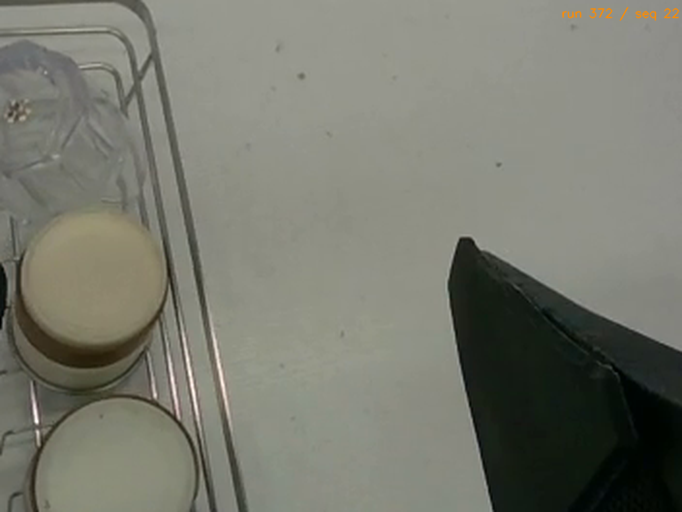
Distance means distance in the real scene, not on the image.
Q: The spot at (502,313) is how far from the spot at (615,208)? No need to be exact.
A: Roughly 19 in.
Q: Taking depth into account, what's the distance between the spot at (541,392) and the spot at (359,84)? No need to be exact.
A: Roughly 18 in.
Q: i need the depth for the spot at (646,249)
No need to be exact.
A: Around 23 in.
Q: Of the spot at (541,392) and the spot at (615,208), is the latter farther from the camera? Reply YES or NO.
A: YES
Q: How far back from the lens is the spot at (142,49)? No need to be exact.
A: Maybe 19 in.
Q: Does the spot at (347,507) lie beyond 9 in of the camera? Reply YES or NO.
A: YES
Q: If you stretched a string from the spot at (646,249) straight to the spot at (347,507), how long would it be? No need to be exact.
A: Approximately 12 in.
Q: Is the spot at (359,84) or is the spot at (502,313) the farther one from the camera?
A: Looks like the spot at (359,84).
